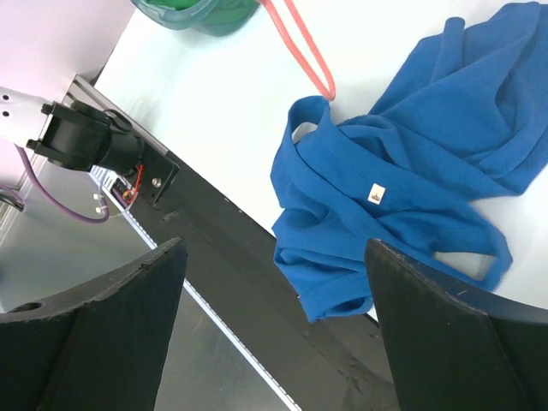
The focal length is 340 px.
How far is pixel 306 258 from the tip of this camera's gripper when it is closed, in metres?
0.19

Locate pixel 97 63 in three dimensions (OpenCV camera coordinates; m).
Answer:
(-0.389, -0.310, 0.714)

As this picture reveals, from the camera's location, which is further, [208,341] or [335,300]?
[208,341]

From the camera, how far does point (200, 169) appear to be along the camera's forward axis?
18.63 inches

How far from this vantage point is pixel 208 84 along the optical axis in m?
0.50

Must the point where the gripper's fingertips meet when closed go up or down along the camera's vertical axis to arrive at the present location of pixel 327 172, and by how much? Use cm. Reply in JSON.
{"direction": "up", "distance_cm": 5.1}

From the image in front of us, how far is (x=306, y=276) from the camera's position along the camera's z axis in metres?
0.34

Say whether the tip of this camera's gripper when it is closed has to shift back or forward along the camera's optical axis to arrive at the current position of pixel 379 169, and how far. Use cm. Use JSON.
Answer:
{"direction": "forward", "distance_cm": 14.7}

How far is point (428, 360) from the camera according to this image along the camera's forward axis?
3.55 inches

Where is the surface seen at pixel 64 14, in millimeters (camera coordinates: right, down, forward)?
(-405, -368, 629)

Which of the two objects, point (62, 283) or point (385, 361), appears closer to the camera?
point (385, 361)

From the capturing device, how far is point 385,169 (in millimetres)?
295

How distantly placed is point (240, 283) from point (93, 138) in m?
0.27

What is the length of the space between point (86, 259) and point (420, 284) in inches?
23.32

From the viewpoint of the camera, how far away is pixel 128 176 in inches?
21.04

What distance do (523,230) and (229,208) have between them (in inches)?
12.20

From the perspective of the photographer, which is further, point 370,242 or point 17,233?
point 17,233

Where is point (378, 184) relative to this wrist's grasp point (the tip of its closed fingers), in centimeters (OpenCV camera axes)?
(9.1, -3.7, 15.0)

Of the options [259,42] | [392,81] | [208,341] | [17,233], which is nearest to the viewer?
[392,81]

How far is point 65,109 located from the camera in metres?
0.41

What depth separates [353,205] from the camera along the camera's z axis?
1.012ft

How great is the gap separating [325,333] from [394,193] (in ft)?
0.51

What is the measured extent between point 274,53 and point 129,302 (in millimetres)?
427

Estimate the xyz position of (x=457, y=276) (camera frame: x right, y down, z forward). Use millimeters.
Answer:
(153, 58, 282)

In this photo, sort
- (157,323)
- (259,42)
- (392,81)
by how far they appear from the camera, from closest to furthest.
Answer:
(157,323) < (392,81) < (259,42)

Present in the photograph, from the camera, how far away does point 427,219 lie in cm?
29.9

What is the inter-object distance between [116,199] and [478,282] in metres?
0.52
